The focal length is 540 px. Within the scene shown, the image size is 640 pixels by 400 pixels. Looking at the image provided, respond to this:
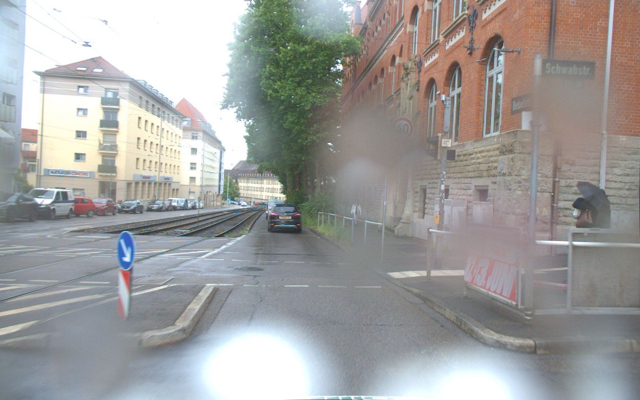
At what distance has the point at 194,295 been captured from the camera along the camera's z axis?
7532 mm

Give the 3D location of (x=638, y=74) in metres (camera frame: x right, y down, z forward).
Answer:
(8.25, -3.08, 14.17)

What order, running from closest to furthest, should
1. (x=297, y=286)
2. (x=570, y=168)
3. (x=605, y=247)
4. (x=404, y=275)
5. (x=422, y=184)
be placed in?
1. (x=605, y=247)
2. (x=297, y=286)
3. (x=404, y=275)
4. (x=570, y=168)
5. (x=422, y=184)

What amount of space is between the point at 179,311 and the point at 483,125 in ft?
43.3

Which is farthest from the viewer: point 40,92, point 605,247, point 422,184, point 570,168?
point 40,92

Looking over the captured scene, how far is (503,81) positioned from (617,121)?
3.25 meters

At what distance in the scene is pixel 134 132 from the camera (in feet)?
239

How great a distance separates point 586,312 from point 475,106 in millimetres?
11212

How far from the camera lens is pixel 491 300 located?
310 inches

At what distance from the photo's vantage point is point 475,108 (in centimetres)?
1725

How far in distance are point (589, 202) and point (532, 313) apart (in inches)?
194

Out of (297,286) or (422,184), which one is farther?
(422,184)

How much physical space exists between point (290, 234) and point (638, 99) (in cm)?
1649

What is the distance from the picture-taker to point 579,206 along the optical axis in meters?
10.7

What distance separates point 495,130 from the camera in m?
16.5

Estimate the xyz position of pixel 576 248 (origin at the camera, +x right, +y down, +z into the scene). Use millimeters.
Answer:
(2891, 567, 6194)

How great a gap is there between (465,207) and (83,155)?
6360cm

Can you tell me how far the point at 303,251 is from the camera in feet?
56.2

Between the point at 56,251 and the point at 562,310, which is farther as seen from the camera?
the point at 56,251

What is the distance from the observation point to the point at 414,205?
24.1 metres

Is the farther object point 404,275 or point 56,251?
point 56,251

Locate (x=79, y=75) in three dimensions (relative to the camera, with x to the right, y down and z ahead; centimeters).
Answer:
(-3169, -1485, 6929)

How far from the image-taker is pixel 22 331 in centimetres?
584
